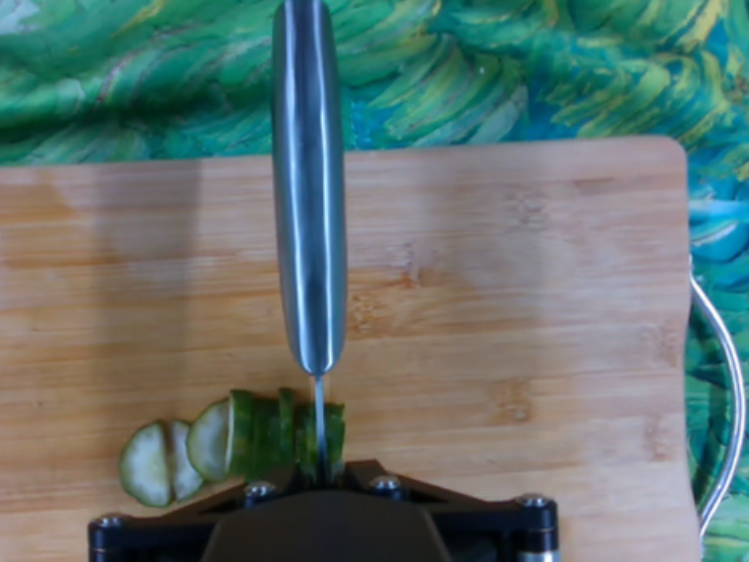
Pretend the robot grabs the cutting board located at <72, 281> and brings it to the handle located at <736, 431>. Does the gripper carry it left or right in the frame?
right
Pretend the robot grabs the cucumber located at <212, 426> and brings it to the cutting board located at <72, 281>. Does the gripper carry it left or right in the frame?
left
Moving the handle located at <736, 431> toward the cutting board located at <72, 281>: up or down, as seen in the picture?
up
Tell me whether the cucumber located at <212, 426> needs to go down or up in the image to reach the cutting board located at <72, 281>.
up
Hey, can you tell me if the cucumber located at <212, 426> is wider than 0.031 meters?
no
